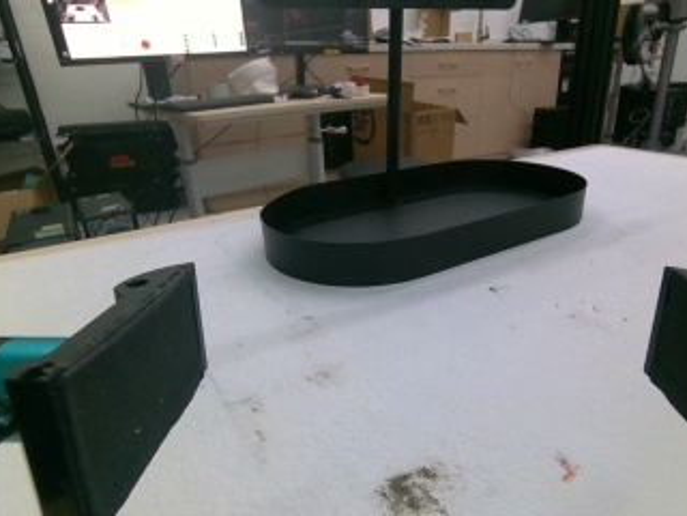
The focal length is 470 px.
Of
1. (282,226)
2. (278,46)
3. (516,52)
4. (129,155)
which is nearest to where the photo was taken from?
(282,226)

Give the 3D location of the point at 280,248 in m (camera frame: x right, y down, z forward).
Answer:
(-0.041, -0.006, 0.309)

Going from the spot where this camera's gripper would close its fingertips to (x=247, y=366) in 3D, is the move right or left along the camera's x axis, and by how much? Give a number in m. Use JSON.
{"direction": "left", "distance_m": 0.063}

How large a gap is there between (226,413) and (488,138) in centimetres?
346.4

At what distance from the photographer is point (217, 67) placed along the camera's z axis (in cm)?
190.6

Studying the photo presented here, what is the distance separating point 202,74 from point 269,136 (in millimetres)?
648

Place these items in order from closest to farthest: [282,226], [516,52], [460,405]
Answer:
[460,405], [282,226], [516,52]

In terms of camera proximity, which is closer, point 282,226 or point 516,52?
point 282,226

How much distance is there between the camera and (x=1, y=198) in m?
2.03

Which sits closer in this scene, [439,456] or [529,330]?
[439,456]

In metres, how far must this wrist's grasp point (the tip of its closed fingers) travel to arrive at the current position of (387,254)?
0.18

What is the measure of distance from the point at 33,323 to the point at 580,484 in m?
0.28

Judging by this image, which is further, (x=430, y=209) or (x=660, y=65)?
(x=660, y=65)

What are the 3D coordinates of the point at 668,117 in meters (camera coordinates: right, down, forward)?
(2.694, -1.167, 3.641)

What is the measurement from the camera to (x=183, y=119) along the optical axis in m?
1.38

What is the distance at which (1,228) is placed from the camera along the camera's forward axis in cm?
206.2

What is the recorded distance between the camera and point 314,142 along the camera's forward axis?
6.646 ft

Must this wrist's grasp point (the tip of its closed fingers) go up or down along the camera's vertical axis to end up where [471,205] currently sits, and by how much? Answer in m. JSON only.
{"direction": "up", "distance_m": 0.057}

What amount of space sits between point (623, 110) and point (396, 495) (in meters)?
4.13

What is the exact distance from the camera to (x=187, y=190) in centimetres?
178.6

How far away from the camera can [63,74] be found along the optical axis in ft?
8.40

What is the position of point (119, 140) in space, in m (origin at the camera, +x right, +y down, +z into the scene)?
(-1.150, -0.603, 2.465)

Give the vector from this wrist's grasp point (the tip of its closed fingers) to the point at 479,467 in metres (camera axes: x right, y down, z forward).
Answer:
(0.028, 0.066, 0.045)

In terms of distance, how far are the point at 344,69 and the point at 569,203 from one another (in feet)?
8.07

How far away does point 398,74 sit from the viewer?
394mm

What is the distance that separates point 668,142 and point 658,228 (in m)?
4.16

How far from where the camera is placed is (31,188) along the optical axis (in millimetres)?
2095
